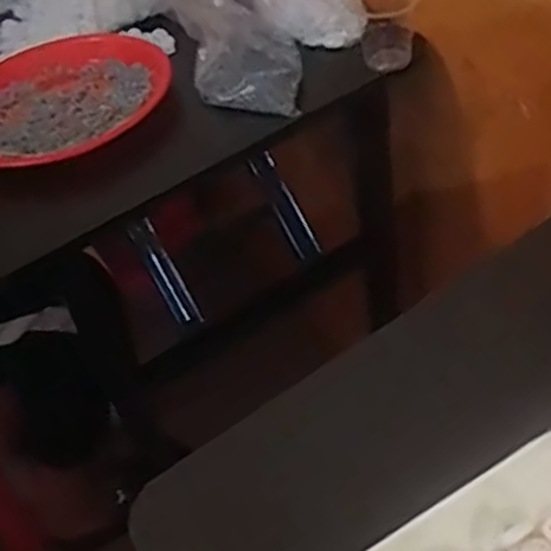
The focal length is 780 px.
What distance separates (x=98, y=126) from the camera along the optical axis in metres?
0.80

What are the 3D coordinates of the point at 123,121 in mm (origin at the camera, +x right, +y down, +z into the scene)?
(-152, -154, 777)

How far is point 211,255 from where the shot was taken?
104.0 cm

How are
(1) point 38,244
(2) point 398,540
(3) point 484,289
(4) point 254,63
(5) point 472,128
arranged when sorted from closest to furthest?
1. (2) point 398,540
2. (3) point 484,289
3. (1) point 38,244
4. (4) point 254,63
5. (5) point 472,128

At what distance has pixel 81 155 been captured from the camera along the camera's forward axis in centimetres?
75.9

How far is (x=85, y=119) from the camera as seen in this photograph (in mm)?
815

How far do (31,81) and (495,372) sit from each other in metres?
0.62

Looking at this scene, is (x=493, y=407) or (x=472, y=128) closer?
(x=493, y=407)

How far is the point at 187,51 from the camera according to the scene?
33.43 inches

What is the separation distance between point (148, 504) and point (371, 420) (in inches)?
6.70

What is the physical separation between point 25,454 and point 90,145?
651mm

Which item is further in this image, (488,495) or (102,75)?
(102,75)

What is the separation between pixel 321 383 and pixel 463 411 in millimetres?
135

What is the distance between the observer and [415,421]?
587 millimetres

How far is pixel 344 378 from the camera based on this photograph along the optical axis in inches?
21.23

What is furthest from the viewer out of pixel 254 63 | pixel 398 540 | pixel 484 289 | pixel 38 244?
pixel 254 63

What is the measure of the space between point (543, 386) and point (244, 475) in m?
0.25

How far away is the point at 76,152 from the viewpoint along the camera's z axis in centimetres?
76.0

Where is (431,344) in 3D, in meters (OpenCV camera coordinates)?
(0.112, 0.049, 0.566)

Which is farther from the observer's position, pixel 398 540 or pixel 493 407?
pixel 493 407

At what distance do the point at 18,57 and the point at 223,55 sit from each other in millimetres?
293

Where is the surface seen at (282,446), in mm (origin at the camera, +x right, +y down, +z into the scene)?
(5, 115, 533)

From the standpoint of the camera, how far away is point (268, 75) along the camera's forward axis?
0.79 metres
